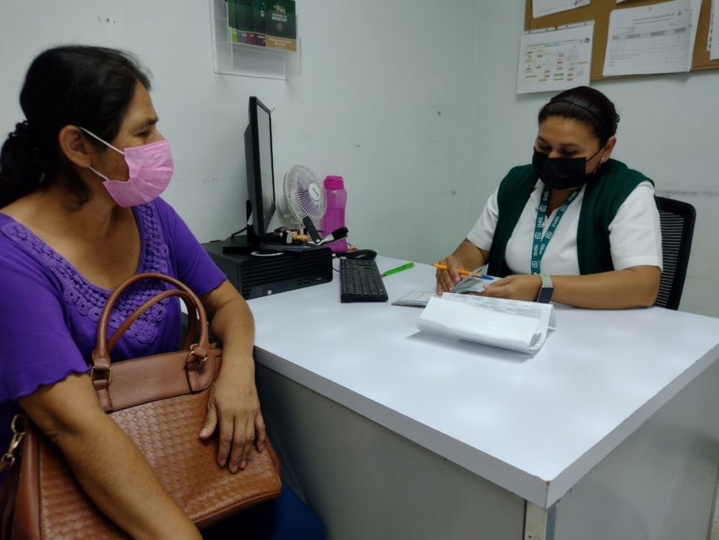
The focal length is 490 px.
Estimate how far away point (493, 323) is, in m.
1.008
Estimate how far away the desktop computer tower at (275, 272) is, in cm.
139.6
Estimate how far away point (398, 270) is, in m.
1.669
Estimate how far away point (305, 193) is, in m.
1.785
